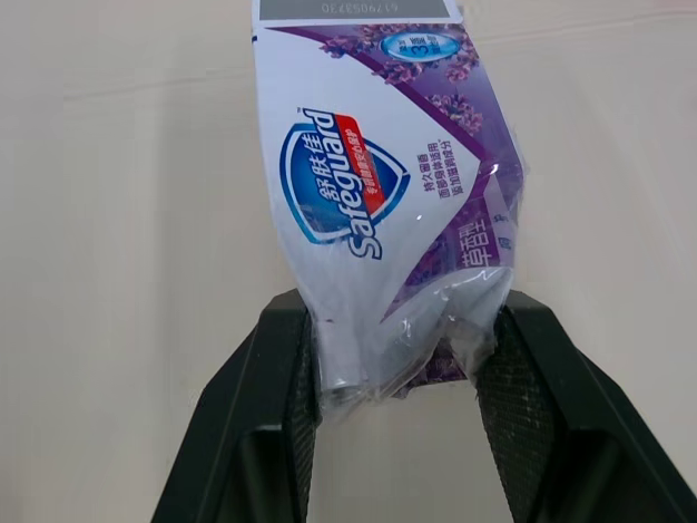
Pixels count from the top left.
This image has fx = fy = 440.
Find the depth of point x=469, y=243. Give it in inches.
Approx. 3.4 in
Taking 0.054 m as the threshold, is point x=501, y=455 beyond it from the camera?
Yep
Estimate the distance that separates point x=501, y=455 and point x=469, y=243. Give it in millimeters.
Approx. 39 mm
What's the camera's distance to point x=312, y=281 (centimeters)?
Approx. 8.2 cm
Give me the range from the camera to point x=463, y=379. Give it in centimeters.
Approx. 8.7 cm
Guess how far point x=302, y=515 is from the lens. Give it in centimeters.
Approx. 6.8 cm
